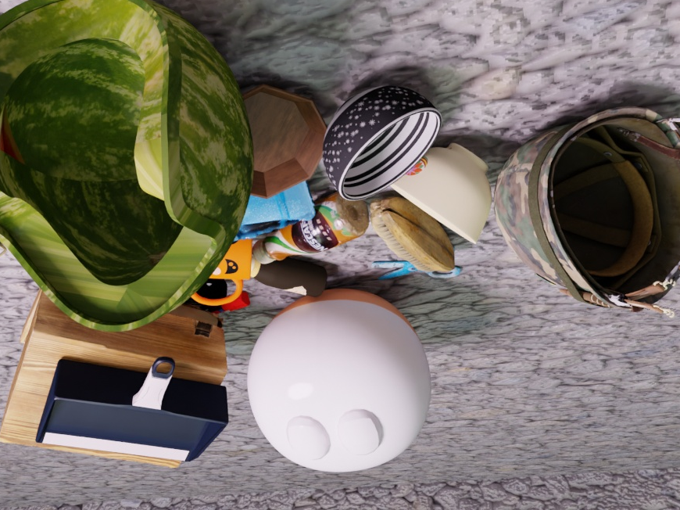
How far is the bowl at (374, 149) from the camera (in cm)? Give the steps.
Opposite edges: (331, 184), (429, 100)
Physical size across the line of sight ~ 12.3 cm
Size in the image = sqrt((429 - 331)**2 + (184 - 100)**2) = 129 px
Focal length ~ 720 px
Distance from the camera = focal length * physical size / size in the image = 720 * 12.3 / 129 = 68.7 cm
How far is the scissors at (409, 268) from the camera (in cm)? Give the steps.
Opposite edges: (371, 267), (461, 267)
Physical size across the line of sight ~ 12.7 cm
Size in the image = 461 - 371 = 90 px
Distance from the camera = focal length * physical size / size in the image = 720 * 12.7 / 90 = 101.6 cm
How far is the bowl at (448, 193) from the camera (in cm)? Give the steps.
Opposite edges: (394, 182), (478, 240)
Physical size across the line of sight ~ 10.8 cm
Size in the image = sqrt((478 - 394)**2 + (240 - 182)**2) = 102 px
Distance from the camera = focal length * physical size / size in the image = 720 * 10.8 / 102 = 76.2 cm
